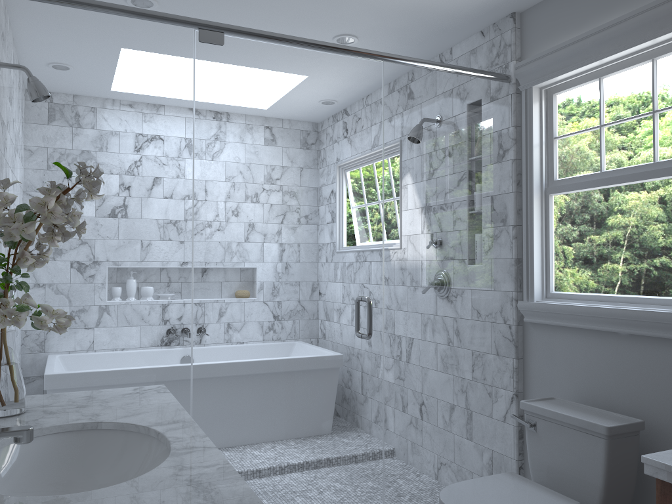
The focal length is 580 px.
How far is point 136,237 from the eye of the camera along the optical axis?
6.26m

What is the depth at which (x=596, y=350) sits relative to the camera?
244cm

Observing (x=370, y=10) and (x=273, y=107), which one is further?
(x=273, y=107)

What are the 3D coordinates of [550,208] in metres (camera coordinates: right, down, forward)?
(1.01, -0.21, 2.73)

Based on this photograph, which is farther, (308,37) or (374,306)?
(374,306)

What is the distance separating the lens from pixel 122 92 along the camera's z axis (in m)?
6.80

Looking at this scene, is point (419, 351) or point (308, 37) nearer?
point (308, 37)

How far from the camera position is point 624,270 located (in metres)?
13.3

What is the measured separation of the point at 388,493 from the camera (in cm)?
471

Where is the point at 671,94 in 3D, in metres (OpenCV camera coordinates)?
(7.79, -3.67, 13.54)

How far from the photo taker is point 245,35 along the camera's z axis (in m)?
2.31

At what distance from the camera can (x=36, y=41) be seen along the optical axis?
6173 millimetres

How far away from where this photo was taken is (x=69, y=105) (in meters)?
6.76

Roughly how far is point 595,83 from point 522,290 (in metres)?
13.8

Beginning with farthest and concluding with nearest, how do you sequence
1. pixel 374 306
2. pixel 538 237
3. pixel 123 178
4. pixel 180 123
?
pixel 180 123, pixel 123 178, pixel 374 306, pixel 538 237

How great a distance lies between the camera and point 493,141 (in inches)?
253

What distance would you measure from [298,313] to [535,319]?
398 cm

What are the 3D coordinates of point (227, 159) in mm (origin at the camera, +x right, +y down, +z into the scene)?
(-1299, -1103, 6962)

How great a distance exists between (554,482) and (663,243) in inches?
491

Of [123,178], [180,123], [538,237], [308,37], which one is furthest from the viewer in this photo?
[180,123]

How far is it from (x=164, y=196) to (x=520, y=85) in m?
4.65

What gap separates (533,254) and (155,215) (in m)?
4.72

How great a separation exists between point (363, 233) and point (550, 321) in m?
4.18
